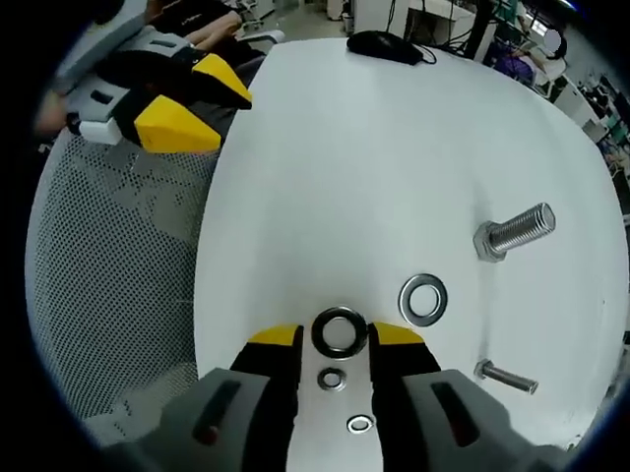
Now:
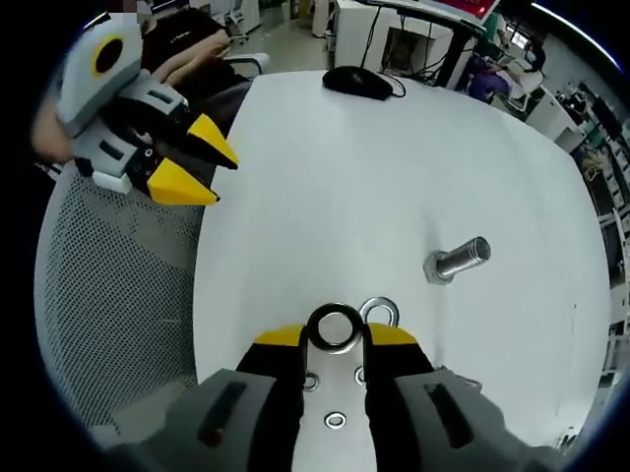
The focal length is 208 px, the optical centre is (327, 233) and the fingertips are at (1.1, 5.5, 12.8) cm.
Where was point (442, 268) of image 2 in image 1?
[495, 243]
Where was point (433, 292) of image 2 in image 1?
[483, 270]
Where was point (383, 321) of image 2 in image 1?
[428, 303]
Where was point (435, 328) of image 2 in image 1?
[484, 312]
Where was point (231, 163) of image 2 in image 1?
[244, 101]
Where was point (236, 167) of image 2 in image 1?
[250, 107]
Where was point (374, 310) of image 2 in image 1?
[419, 290]
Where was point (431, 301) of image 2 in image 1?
[481, 280]
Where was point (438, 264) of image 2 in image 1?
[491, 237]
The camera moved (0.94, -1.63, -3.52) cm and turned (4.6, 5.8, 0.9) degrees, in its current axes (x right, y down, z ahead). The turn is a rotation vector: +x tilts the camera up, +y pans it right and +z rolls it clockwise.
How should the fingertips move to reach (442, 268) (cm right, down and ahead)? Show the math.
Same point in image 1: (495, 243)
Lens distortion: too large to triangulate
Depth ~ 15.9 cm
Right of the camera ~ 9.9 cm
Down from the camera ~ 3.1 cm
Offset = (right, down, depth) - fingertips = (9.9, 3.1, 15.9) - (1.1, 5.5, 12.8) = (8.8, -2.4, 3.1) cm
If I closed now, would that point be between the fingertips? no
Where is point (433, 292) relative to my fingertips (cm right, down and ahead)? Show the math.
Same point in image 1: (483, 270)
Lens distortion: too large to triangulate
Depth ~ 17.1 cm
Right of the camera ~ 9.9 cm
Down from the camera ~ 5.5 cm
Offset = (right, down, depth) - fingertips = (9.9, 5.5, 17.1) - (1.1, 5.5, 12.8) = (8.8, 0.0, 4.3) cm
If I closed now, would that point be between the fingertips? no
